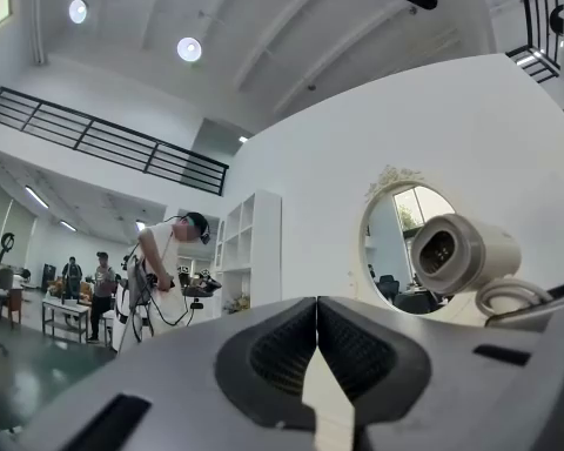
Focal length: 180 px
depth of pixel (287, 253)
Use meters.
around 1.365 meters

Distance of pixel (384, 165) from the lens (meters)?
around 0.762 meters

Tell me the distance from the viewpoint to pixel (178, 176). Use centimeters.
around 340.4 centimeters

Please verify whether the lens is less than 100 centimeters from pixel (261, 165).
no

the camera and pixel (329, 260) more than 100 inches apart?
no

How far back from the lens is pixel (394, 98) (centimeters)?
around 75.4 centimeters

